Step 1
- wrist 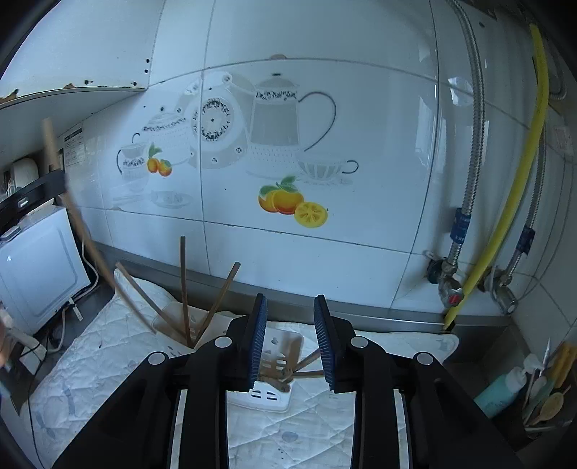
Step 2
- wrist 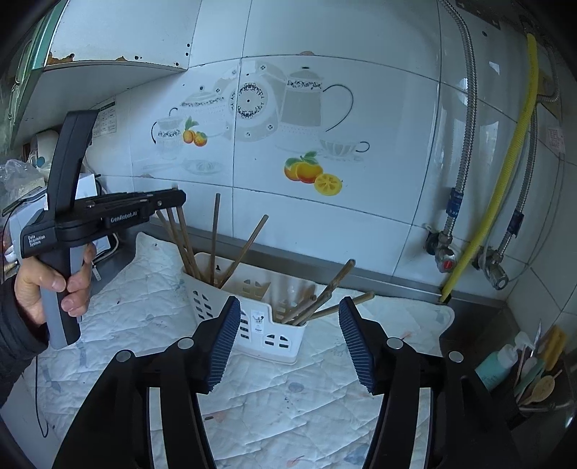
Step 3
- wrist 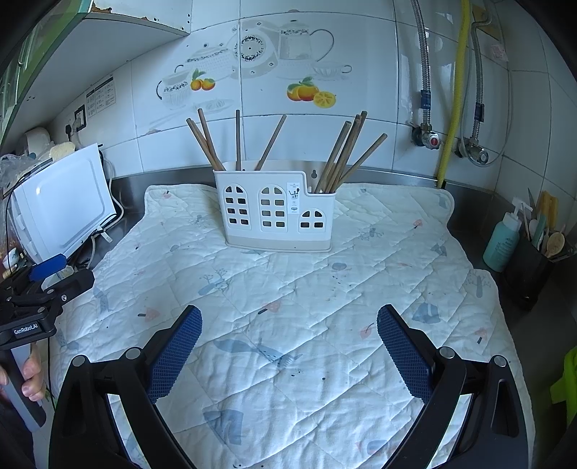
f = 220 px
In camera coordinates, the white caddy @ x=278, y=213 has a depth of 34.7 centimetres.
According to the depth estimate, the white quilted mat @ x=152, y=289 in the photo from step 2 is 43.8 centimetres from the camera.
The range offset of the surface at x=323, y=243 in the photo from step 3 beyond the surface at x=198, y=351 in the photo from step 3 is 15.0 centimetres.
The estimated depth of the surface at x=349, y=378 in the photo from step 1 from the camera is 6.6 centimetres.
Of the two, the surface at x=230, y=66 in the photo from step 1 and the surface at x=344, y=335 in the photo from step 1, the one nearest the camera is the surface at x=344, y=335 in the photo from step 1.
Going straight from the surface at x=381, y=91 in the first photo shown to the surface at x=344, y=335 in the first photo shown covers 27.5 centimetres.
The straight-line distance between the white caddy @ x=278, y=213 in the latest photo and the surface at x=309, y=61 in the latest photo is 32.5 centimetres.
